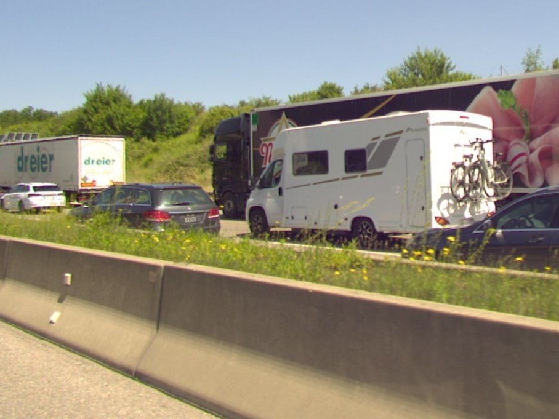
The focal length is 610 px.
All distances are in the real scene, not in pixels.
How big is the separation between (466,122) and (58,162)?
30.1 m

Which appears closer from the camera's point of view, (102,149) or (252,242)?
(252,242)

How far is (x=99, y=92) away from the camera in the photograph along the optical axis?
72.6 metres

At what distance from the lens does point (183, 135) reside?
204 ft

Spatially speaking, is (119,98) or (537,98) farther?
(119,98)

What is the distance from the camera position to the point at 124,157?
122ft

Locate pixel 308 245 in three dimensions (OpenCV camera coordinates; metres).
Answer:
(0.70, 0.81, 14.16)

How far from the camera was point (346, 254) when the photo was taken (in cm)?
1225

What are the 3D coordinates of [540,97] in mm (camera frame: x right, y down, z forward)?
(6197, -2567, 13686)

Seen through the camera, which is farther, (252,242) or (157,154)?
(157,154)

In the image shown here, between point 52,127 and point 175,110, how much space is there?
23744 mm

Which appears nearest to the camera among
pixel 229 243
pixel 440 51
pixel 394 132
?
pixel 394 132

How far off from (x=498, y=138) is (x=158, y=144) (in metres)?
50.5

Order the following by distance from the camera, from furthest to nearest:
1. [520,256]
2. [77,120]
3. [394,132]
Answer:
[77,120]
[394,132]
[520,256]

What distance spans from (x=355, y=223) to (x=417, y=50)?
22.6 m

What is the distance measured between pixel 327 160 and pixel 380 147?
1738 millimetres

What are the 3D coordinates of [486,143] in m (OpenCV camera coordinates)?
(4.40, -1.35, 12.48)

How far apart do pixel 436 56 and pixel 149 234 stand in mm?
28379

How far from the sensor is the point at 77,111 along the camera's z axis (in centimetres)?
8157

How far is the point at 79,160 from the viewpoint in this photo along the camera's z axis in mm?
35176

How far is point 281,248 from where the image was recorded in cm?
1378

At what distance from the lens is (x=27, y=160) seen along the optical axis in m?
41.6

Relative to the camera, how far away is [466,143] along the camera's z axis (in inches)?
481
